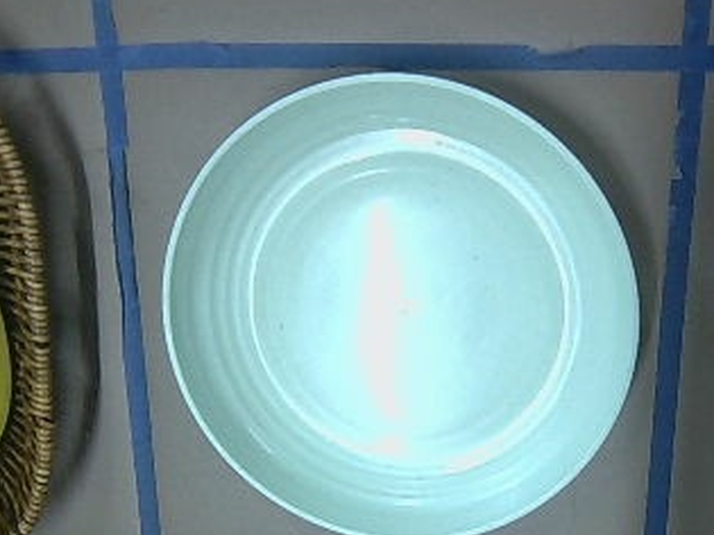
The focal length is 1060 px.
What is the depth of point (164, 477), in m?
0.498
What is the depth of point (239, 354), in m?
0.459
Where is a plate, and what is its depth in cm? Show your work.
Location: (402, 289)
Endpoints: (229, 137), (570, 479)
Apparent span = sqrt((570 - 229)**2 + (479 - 137)**2) = 483 px
Real span ~ 19.6 cm
Depth = focal length * real span / apparent span = 1060 * 19.6 / 483 = 43.0 cm
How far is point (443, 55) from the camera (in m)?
0.420
